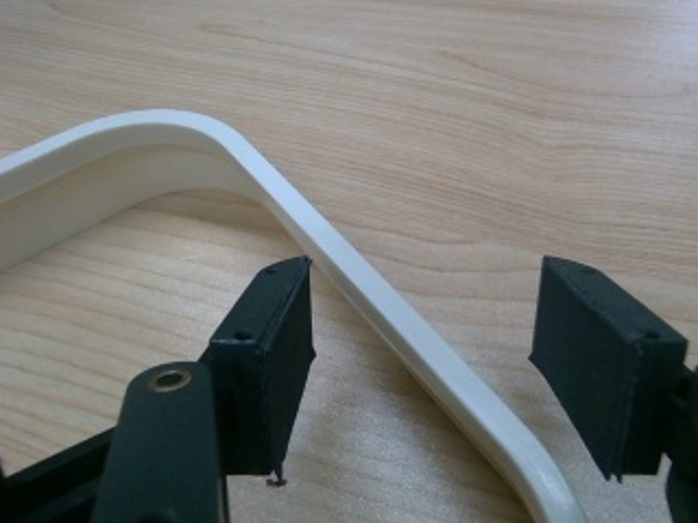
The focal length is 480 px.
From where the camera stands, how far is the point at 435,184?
15.7 cm

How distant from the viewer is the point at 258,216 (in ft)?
0.518

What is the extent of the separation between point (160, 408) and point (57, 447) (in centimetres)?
8.1

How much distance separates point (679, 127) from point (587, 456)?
12.5 cm

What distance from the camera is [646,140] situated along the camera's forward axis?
158 millimetres

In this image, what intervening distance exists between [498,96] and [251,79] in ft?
0.332

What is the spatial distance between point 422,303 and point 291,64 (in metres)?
0.129

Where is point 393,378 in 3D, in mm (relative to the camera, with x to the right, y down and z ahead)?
(12, 30, 122)

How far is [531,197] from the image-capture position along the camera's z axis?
0.149 metres

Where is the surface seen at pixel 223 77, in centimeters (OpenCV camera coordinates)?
(-5.3, -7.8, 20.4)

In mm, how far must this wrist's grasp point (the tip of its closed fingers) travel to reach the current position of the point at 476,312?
26

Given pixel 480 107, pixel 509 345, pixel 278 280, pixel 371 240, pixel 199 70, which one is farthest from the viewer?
pixel 199 70

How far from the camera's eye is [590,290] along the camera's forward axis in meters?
0.079

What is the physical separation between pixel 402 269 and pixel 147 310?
0.248ft

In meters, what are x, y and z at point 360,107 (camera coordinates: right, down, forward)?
(0.005, -0.059, 0.183)

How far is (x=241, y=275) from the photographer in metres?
0.146

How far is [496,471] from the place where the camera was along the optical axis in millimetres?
106

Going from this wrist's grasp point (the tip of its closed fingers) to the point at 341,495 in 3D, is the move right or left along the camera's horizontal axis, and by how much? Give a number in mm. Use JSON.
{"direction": "left", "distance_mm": 19}

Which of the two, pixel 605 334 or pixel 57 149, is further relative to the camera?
pixel 57 149

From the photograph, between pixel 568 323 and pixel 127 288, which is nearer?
pixel 568 323

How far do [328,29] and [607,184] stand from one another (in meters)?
0.142

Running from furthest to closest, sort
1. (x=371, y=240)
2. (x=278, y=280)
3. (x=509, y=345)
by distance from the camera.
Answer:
(x=371, y=240)
(x=509, y=345)
(x=278, y=280)

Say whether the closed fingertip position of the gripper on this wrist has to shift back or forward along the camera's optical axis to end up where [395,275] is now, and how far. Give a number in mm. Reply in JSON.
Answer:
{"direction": "forward", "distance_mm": 28}

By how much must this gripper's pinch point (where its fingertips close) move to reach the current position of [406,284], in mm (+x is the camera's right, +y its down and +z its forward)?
(0, 0, 25)

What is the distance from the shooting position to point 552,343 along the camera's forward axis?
0.288 ft

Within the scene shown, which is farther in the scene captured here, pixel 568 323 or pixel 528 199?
pixel 528 199

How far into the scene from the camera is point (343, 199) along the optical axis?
158 millimetres
